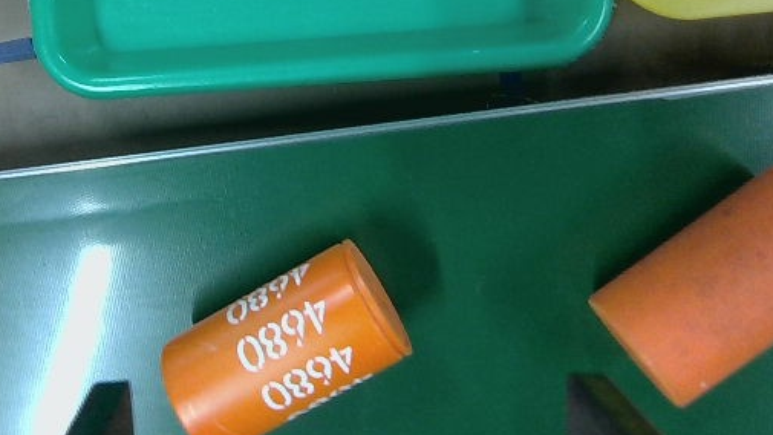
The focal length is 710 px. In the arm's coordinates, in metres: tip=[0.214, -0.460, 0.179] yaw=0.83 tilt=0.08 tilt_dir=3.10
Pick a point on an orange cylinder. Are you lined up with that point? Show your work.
Orange cylinder: pixel (317, 328)
Where the gripper would land: (341, 296)
Error right in the image: about -0.008 m
Error up in the image: about -0.012 m
Image right, in the arm's axes = (cos(yaw), sin(yaw)) = (cos(0.83), sin(0.83)) = (0.675, 0.738)
Image up, in the arm's axes = (-sin(yaw), cos(yaw)) = (-0.738, 0.675)
Move = error right * image right + error up * image up = -0.008 * (0.675, 0.738) + (-0.012) * (-0.738, 0.675) = (0.003, -0.014) m
Goal = tip + move = (0.214, -0.460) + (0.003, -0.014) = (0.217, -0.474) m
Length of the move = sqrt(0.003^2 + (-0.014)^2) = 0.014 m
Lined up (within 0.02 m)? 0.014 < 0.02, so yes
